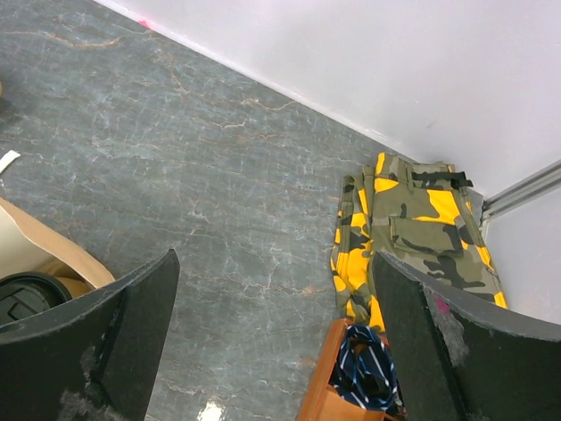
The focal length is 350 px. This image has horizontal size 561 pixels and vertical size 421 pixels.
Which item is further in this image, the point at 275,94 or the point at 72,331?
the point at 275,94

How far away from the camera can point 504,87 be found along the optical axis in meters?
0.518

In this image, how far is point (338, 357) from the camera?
458 millimetres

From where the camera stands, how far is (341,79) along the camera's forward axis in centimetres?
61.9

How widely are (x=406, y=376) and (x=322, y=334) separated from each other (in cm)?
42.1

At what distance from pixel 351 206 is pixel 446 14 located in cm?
30.7

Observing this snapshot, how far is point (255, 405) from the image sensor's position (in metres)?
0.455

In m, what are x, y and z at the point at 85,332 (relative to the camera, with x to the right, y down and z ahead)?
(-0.044, 0.028, 0.078)

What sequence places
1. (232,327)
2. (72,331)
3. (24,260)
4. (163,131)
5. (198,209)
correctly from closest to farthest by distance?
(72,331) < (24,260) < (232,327) < (198,209) < (163,131)

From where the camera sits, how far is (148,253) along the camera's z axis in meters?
0.499

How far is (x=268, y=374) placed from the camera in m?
0.473

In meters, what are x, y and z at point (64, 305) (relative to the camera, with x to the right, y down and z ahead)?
(-0.057, 0.025, 0.091)

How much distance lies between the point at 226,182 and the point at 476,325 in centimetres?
52.2

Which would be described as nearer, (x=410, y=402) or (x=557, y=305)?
(x=410, y=402)

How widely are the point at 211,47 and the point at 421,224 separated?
19.92 inches

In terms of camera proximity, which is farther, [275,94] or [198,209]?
[275,94]

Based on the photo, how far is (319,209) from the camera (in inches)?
23.40

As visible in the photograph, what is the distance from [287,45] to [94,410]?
62.2 cm

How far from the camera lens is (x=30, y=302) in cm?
32.9

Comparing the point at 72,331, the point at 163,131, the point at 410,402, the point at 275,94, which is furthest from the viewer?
the point at 275,94

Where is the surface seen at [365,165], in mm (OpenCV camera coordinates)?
(159, -84, 655)

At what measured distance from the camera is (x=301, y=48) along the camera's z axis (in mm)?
598

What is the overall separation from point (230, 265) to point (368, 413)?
0.279m
